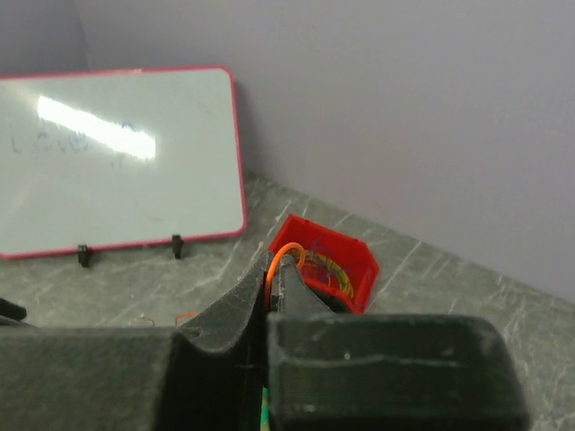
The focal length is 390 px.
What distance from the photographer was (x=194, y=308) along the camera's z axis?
63.4cm

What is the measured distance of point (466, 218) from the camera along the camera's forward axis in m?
0.703

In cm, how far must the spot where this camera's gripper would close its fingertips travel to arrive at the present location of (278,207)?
64.8

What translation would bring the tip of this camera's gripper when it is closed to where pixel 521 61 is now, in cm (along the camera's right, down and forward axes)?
(31.7, -22.4, 36.3)

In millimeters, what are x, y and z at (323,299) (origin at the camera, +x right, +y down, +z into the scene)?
(54, 125, 582)

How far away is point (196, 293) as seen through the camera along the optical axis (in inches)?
25.59

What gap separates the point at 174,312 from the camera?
0.623 meters

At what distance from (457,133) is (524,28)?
0.168 metres

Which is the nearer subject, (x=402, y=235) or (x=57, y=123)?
(x=57, y=123)

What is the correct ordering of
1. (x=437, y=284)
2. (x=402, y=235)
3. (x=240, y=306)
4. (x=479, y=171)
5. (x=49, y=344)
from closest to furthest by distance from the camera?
1. (x=49, y=344)
2. (x=240, y=306)
3. (x=479, y=171)
4. (x=437, y=284)
5. (x=402, y=235)

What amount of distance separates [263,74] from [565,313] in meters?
0.699

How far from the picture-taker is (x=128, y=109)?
66.5 cm

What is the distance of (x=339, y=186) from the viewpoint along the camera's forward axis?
78.3 centimetres

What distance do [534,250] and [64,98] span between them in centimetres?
85.4

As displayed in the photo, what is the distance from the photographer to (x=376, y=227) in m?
0.790

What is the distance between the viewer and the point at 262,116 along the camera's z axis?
2.470 ft

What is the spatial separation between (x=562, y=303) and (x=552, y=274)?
0.066m

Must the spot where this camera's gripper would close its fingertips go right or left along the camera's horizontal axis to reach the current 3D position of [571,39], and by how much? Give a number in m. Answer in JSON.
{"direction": "right", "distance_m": 0.358}

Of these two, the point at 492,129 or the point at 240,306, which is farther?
the point at 492,129

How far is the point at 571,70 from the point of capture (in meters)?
0.494

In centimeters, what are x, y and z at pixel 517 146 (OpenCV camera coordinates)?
(35.0, -10.4, 58.4)

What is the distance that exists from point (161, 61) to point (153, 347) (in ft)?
2.754

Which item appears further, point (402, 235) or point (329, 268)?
point (402, 235)

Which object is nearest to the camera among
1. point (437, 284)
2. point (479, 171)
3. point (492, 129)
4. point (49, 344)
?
point (49, 344)

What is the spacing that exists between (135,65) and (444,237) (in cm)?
71.8

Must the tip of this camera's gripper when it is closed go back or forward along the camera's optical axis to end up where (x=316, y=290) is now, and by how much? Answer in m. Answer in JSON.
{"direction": "forward", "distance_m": 0.436}

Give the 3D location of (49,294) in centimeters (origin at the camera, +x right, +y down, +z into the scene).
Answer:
(-37.8, 12.6, 62.0)
